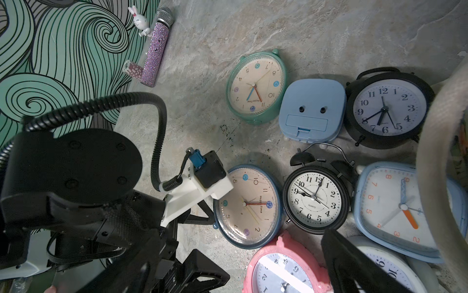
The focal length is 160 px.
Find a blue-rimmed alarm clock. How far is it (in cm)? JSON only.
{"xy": [314, 99], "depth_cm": 24.9}
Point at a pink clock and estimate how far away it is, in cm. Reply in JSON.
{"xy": [283, 269], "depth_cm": 22.5}
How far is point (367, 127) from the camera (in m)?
0.216
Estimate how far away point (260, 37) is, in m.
0.365
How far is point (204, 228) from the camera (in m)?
0.334
